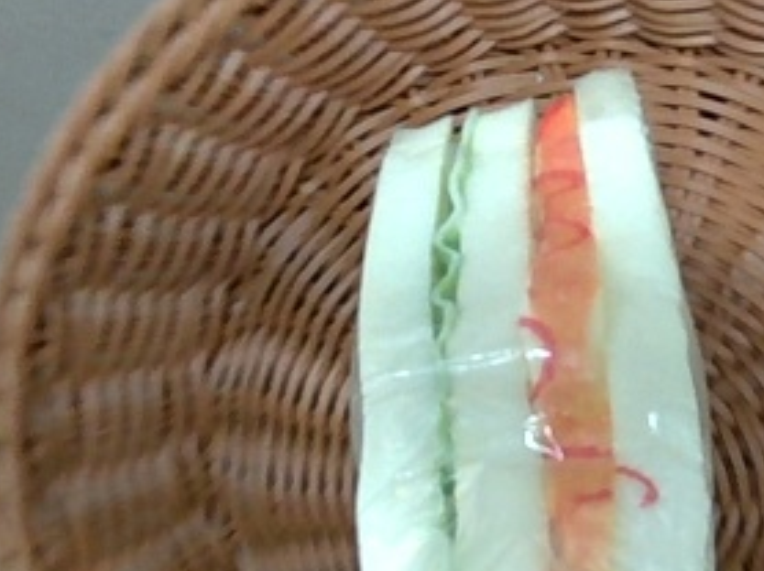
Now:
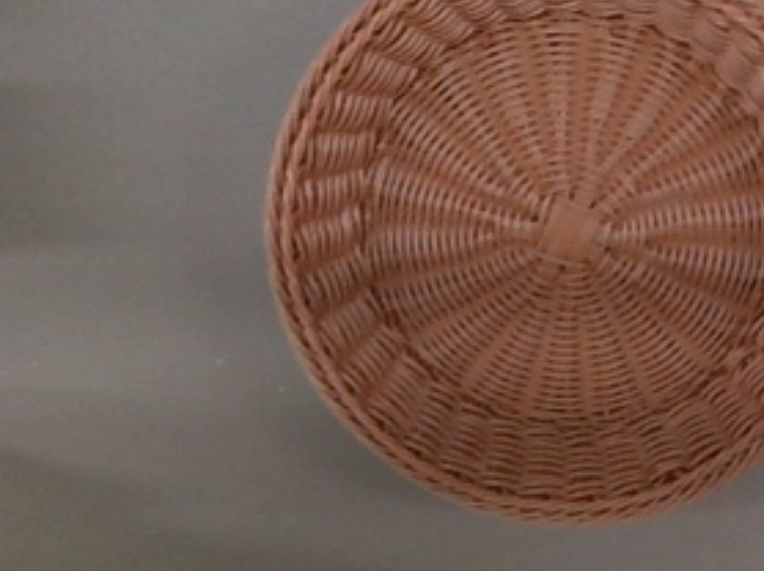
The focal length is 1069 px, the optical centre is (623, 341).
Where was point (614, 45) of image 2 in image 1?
out of view
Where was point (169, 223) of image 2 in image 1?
out of view
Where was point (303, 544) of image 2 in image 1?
out of view
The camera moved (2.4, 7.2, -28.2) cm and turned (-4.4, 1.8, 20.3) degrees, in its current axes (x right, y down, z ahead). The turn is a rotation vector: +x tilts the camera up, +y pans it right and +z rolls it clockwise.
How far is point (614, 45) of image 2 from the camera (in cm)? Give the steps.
In image 1: out of view, so can't triangulate
Estimated depth ≈ 53.5 cm
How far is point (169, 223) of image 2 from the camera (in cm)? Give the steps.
In image 1: out of view, so can't triangulate
Estimated depth ≈ 57.2 cm
